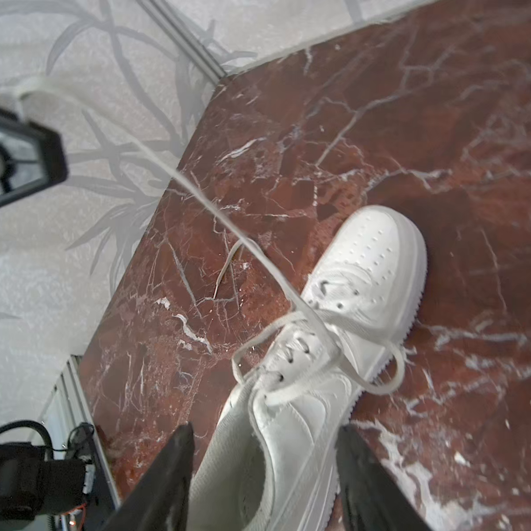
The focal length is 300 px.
- What's the spacing between the jaw tips and the white sneaker @ (308, 408) in cm?
- ~11.3 cm
